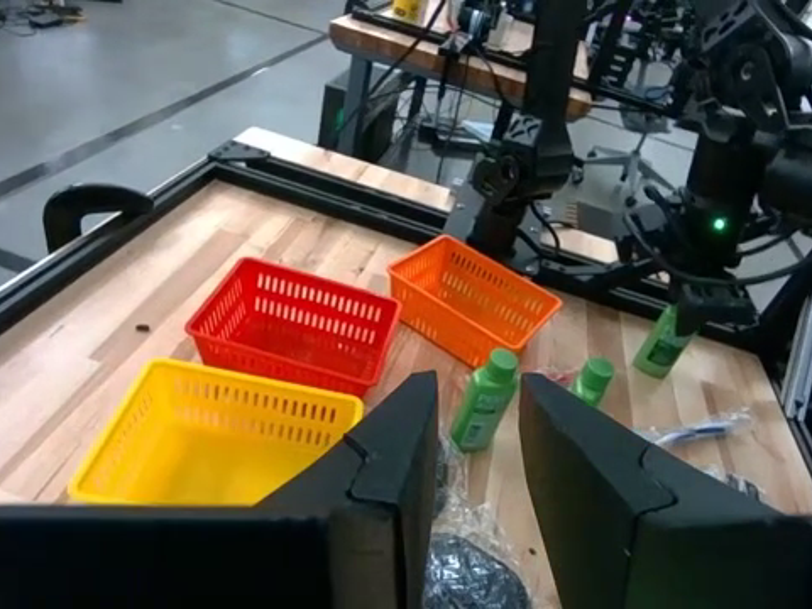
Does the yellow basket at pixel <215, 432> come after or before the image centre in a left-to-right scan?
before
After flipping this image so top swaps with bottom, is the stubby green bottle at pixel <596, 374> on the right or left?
right
